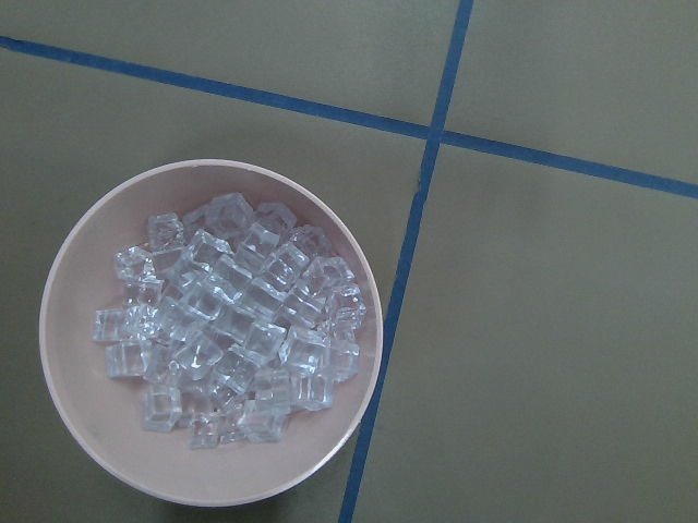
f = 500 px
* **the surface at (537, 299) z-depth:** 15 inches
* **far object the pink bowl at (65, 414) vs the surface at (627, 489):** the surface at (627, 489)
* **depth of the surface at (505, 134):** 15 inches
* **range to the surface at (187, 47):** 15 inches
* **the surface at (482, 133) camera range:** 15 inches
* **the surface at (240, 375) depth:** 13 inches
* **distance camera to the surface at (235, 414):** 14 inches
